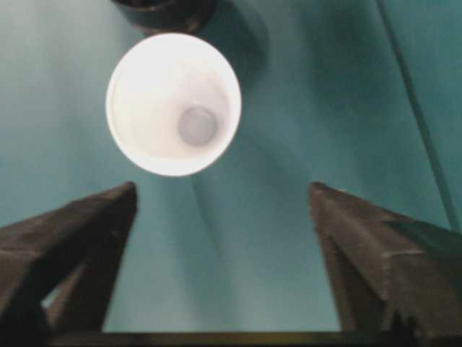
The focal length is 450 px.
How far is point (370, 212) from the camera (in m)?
0.092
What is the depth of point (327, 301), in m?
0.317
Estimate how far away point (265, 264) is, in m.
0.323
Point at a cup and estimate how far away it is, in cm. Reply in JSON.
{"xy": [174, 105], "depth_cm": 32.1}
